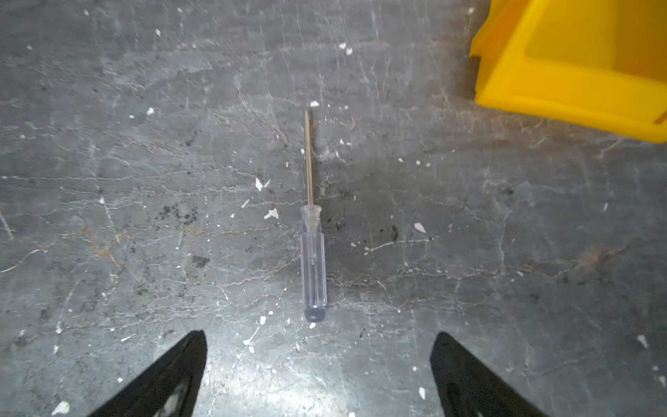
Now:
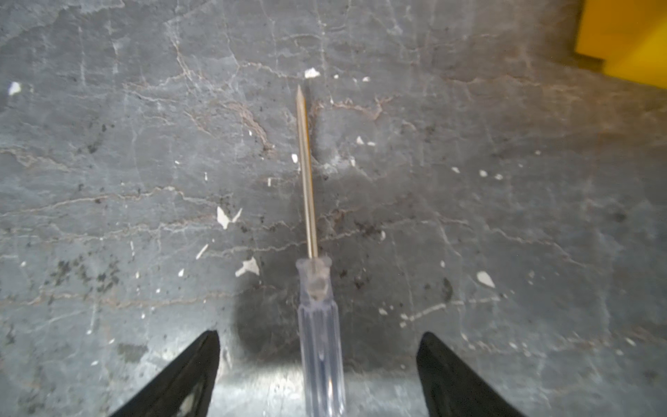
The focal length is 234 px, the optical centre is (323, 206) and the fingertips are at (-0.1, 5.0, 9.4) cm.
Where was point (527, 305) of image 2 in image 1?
[448, 245]
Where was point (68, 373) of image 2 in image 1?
[163, 272]
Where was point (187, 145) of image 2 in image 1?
[241, 142]
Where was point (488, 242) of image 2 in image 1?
[421, 204]
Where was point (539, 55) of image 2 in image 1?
[453, 94]
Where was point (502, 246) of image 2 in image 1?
[430, 207]
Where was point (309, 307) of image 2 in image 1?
[307, 233]
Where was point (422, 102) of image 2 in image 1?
[380, 120]
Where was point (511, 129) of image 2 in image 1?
[436, 136]
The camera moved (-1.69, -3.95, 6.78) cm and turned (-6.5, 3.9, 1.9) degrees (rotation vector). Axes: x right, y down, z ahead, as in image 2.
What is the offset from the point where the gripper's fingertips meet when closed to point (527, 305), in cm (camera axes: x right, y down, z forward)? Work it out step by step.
Same point in image 1: (448, 245)
Lens distortion: small
Corrected for the turn = (448, 245) rotated by (6.5, -3.9, -1.9) degrees = (428, 214)
Disparity in x = 428 - 527 = -99 px
Pixels from centre = 428 - 323 = 105 px
Depth = (focal length * move right - pixels from centre * move ahead) / disparity = (234 * (-1.69) - 105 * 6.78) / (-99) = (-395.46 - 711.9) / (-99) = -1107.36 / (-99) = 11.2 cm
Right of the camera: about 9.8 cm
Down from the camera: about 4.4 cm
Offset = (right, down, depth) - fingertips = (9.8, 4.4, 11.2) - (-0.1, 5.0, 9.4) = (9.9, -0.6, 1.8) cm
If I closed now, would that point be between the fingertips? no
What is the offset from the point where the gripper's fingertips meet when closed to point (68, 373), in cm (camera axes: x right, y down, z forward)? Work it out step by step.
Same point in image 1: (163, 272)
Lens distortion: small
Corrected for the turn = (163, 272) rotated by (6.5, -3.9, -1.9) degrees = (145, 252)
Disparity in y = 252 - 373 = -121 px
Pixels from centre = 252 - 206 = 46 px
Depth = (focal length * move down - pixels from centre * move ahead) / disparity = (234 * (-3.95) - 46 * 6.78) / (-121) = (-924.3 - 311.88) / (-121) = -1236.18 / (-121) = 10.2 cm
Right of the camera: about -11.1 cm
Down from the camera: about 6.9 cm
Offset = (right, down, depth) - fingertips = (-11.1, 6.9, 10.2) - (-0.1, 5.0, 9.4) = (-11.0, 1.9, 0.8) cm
If I closed now, would that point be between the fingertips? no
